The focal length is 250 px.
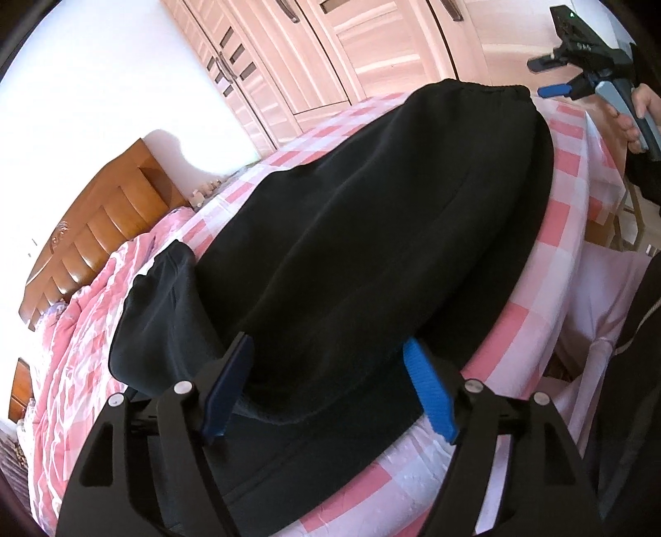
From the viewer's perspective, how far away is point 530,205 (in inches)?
5.42

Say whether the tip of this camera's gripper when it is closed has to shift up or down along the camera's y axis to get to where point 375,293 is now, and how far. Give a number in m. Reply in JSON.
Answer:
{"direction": "up", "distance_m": 0.024}

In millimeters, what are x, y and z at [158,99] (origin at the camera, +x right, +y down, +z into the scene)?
(-1141, -1151, 1108)

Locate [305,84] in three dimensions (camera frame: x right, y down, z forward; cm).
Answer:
(-9.0, -69.6, 75.6)

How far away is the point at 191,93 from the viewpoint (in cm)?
122.3

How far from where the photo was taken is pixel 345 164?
9.88 inches

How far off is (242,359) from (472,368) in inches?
4.27

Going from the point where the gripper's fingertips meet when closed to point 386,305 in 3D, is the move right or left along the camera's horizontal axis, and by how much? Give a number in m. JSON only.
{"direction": "right", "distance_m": 0.027}

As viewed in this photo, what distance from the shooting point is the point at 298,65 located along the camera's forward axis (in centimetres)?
68.9

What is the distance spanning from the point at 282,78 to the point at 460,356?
1.114 metres

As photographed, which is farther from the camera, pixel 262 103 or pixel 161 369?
pixel 262 103

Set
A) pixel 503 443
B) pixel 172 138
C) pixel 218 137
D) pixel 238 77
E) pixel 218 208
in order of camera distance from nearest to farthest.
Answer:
pixel 503 443
pixel 218 208
pixel 238 77
pixel 172 138
pixel 218 137

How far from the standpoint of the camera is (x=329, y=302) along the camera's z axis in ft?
0.470

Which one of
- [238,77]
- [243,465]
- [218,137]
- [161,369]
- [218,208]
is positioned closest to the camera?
[243,465]

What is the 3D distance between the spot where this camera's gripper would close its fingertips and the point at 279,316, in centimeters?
3.4

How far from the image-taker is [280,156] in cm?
47.9

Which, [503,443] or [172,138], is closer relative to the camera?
[503,443]

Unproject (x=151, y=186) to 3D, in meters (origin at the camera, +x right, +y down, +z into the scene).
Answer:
(-1.096, -0.532, 1.221)

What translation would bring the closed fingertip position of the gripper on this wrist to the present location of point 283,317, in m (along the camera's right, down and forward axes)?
(-0.027, -0.009, 0.015)

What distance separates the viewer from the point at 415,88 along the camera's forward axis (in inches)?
19.10

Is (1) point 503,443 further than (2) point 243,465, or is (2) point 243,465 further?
(2) point 243,465

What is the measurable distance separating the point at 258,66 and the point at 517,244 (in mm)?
1216

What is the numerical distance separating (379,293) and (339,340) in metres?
0.031

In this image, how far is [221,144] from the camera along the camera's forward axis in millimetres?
1518

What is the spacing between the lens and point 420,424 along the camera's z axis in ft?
0.328

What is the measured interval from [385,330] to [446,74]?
1.949ft

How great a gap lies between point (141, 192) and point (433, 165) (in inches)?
65.38
